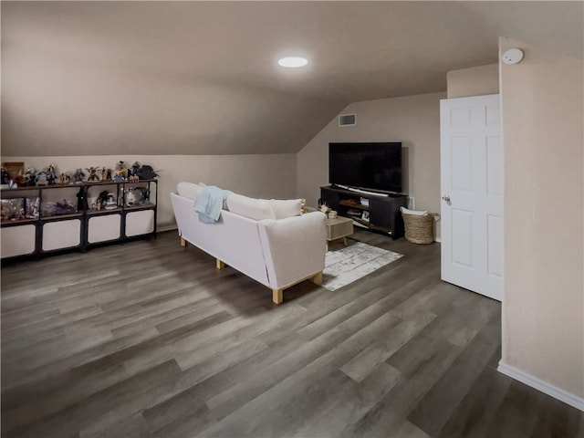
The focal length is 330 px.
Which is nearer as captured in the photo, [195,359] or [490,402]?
[490,402]

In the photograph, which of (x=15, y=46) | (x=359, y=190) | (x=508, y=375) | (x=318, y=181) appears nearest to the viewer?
(x=508, y=375)

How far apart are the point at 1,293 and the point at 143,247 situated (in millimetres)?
1650

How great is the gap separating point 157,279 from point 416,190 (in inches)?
153

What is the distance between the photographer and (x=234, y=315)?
2.74 metres

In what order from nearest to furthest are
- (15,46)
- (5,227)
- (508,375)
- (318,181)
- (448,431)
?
(448,431)
(508,375)
(15,46)
(5,227)
(318,181)

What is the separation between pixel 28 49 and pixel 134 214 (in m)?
2.52

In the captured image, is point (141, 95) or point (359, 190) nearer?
point (141, 95)

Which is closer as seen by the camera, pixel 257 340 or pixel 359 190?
pixel 257 340

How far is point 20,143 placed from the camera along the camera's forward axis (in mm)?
3943

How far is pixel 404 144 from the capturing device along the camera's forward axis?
5086 millimetres

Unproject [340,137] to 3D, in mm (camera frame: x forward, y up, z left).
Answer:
(6066, 1524, -911)

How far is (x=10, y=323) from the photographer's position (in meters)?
2.58

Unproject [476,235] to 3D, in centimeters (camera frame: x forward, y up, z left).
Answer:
(310, -16, -176)

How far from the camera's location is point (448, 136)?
318 cm

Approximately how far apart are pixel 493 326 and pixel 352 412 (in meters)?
1.51

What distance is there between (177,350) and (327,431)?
1.17 m

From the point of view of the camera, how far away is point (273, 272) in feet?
9.50

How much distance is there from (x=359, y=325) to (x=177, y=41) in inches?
102

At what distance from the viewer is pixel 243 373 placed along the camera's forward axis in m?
2.03

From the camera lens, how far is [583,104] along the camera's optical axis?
163cm

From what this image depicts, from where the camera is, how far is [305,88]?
4211 millimetres

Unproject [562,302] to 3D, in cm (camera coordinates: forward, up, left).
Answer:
(177, -46, -148)
